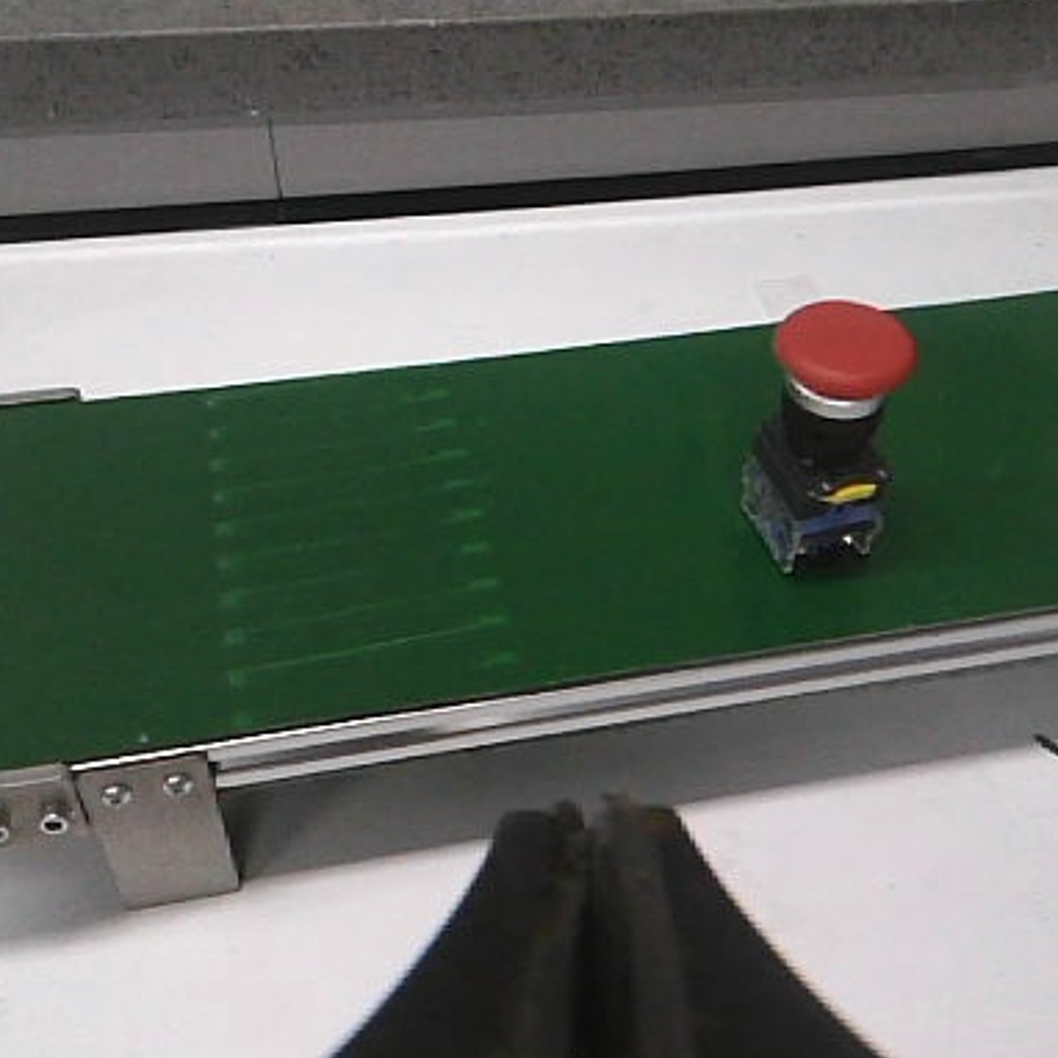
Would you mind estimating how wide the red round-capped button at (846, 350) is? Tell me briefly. The real-world width of the red round-capped button at (846, 350) is close to 3.7 cm.
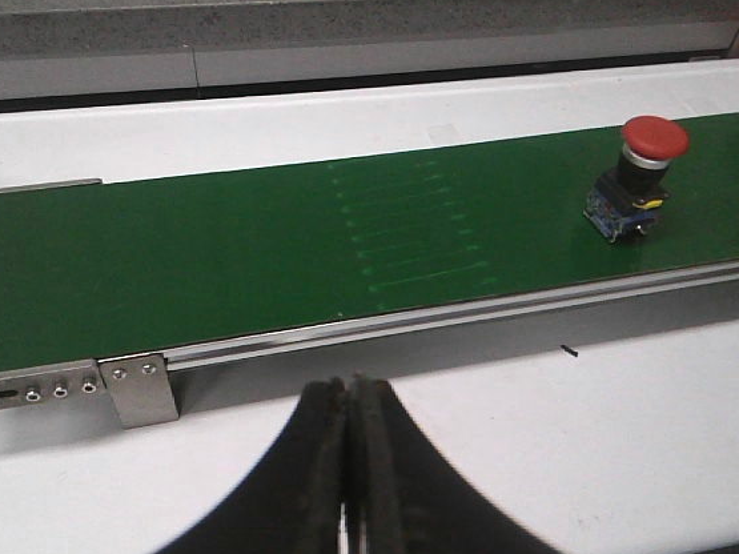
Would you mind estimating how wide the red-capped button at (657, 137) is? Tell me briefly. The real-world width of the red-capped button at (657, 137) is close to 3.7 cm.
